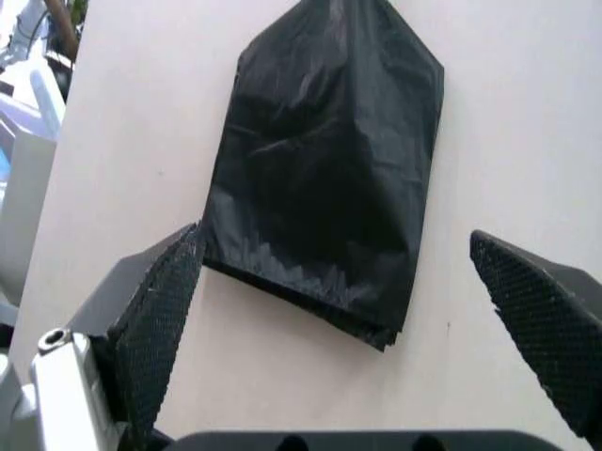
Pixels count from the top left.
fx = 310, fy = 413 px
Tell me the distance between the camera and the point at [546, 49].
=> 0.371 m
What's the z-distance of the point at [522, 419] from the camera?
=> 0.348 m
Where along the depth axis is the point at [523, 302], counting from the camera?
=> 0.089 m
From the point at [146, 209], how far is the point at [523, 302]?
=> 0.565 m
